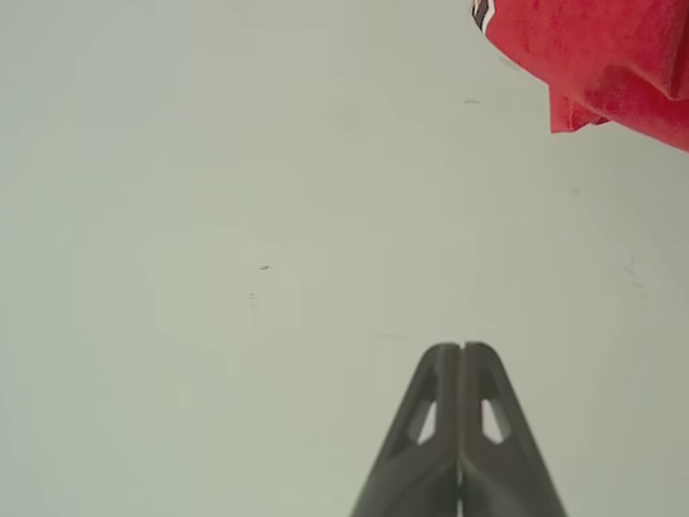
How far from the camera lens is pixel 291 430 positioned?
70.6cm

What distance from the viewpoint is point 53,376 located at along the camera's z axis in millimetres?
704

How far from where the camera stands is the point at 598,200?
59.4cm

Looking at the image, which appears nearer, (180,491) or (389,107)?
(389,107)

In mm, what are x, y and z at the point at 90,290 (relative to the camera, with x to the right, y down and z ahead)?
(-243, 34, 672)

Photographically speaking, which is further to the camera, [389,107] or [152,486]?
[152,486]

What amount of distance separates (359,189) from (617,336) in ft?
1.04

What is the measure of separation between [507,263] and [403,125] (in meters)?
0.17

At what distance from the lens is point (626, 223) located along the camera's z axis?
1.960ft

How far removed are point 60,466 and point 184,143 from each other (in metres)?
0.39

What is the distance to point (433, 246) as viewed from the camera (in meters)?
0.63

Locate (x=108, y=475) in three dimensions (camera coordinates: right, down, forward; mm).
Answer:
(-262, 244, 738)

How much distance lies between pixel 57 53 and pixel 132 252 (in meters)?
0.18

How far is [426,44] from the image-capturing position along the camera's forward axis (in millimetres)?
573

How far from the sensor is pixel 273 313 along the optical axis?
666 millimetres

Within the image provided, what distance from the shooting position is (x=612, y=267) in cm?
61.2

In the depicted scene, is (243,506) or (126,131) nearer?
(126,131)

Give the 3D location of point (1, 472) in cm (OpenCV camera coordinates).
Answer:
(-37.5, 23.9, 74.5)

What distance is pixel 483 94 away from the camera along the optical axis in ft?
1.90

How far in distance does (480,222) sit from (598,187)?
0.12 meters

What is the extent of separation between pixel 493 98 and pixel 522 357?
0.27 meters
